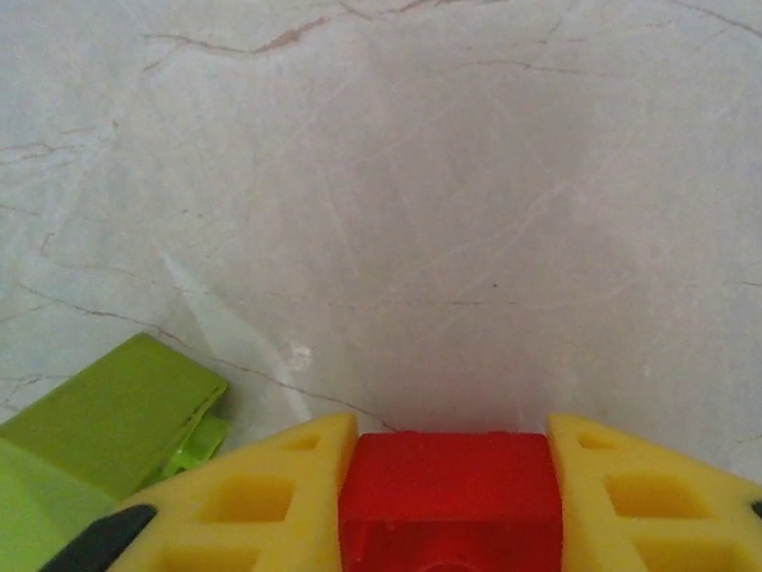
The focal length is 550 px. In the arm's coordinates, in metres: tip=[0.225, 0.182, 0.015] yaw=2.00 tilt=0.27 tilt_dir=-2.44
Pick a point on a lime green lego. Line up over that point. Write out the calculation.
Lime green lego: pixel (129, 424)
Where the gripper would land: (449, 445)
Offset right in the picture ≈ -0.047 m
Offset up in the picture ≈ 0.010 m
Picture right, in the arm's axes = (cos(yaw), sin(yaw)) = (cos(2.00), sin(2.00)) = (-0.416, 0.909)
Picture up, in the arm's axes = (-sin(yaw), cos(yaw)) = (-0.909, -0.416)
Move = offset right * picture right + offset up * picture up = -0.047 * (-0.416, 0.909) + 0.010 * (-0.909, -0.416) = (0.010, -0.047) m
New position = tip + move = (0.225, 0.182) + (0.010, -0.047) = (0.235, 0.135) m
Length of the move = sqrt(0.010^2 + (-0.047)^2) = 0.048 m
Lined up before the move (within 0.02 m)? 0.048 >= 0.02, so no
